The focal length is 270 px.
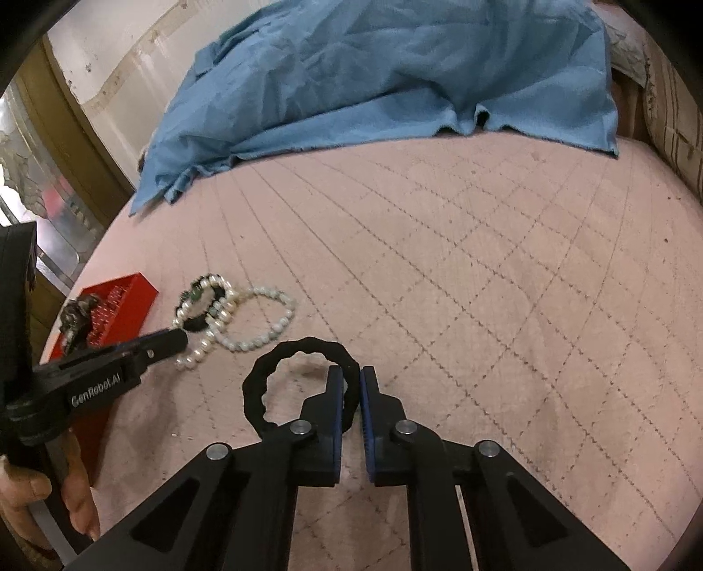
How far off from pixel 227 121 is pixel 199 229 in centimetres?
23.6

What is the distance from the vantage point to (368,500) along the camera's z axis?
3.95 inches

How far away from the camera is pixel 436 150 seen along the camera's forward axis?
25.3cm

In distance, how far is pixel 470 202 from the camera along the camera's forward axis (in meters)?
0.192

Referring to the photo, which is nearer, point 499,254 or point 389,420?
point 389,420

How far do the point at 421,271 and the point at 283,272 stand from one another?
104 mm

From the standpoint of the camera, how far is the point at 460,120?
0.886 ft

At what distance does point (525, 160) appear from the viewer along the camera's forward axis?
0.207 meters

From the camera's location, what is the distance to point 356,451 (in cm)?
11.7

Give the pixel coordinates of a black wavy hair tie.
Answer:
(263, 387)

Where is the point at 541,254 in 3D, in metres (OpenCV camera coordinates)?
(0.131, -0.033, 0.145)

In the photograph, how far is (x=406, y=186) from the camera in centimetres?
22.6

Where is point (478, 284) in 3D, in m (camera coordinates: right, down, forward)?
(0.079, -0.011, 0.150)

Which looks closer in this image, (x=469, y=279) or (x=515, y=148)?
(x=469, y=279)

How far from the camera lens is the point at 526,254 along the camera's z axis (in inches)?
5.86

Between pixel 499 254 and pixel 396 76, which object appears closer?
pixel 499 254

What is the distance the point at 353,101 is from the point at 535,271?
35.0 centimetres

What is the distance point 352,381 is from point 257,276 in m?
0.131
